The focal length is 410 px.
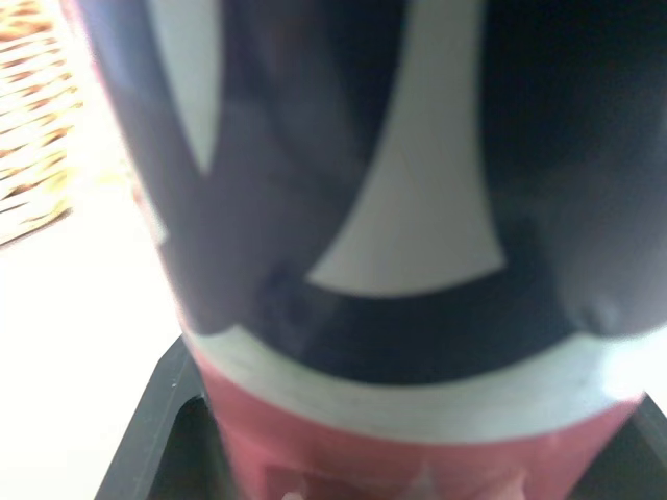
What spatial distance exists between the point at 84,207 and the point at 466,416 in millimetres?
214

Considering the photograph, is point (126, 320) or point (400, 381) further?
point (126, 320)

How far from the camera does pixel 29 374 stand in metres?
0.135

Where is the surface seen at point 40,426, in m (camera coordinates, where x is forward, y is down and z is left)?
(0.119, 0.052, 0.087)

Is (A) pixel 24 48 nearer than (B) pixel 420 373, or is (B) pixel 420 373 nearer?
(B) pixel 420 373

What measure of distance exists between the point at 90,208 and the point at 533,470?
0.223 metres

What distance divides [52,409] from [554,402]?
5.40 inches

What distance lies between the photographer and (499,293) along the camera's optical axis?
0.055 meters

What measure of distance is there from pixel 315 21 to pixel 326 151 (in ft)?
0.046

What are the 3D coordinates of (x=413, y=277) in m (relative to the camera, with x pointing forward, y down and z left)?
(0.054, 0.004, -0.010)

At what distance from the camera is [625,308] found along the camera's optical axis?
2.40 inches

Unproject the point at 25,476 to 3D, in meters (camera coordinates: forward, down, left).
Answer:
(0.106, 0.060, 0.081)

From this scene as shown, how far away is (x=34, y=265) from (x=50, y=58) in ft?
0.320

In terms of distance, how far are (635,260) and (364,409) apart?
45mm

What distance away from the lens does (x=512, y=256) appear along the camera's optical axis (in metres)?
0.053

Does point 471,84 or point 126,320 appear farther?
point 126,320

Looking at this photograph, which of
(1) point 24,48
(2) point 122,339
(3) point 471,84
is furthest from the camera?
(1) point 24,48

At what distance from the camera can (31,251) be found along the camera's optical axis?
191 mm

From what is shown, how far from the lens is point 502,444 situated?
6.7cm

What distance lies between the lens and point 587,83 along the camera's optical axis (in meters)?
0.044

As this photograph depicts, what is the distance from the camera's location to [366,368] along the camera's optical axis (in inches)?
2.43

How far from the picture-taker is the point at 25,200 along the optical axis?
18.3cm

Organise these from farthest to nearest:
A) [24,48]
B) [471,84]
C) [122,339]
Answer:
1. [24,48]
2. [122,339]
3. [471,84]
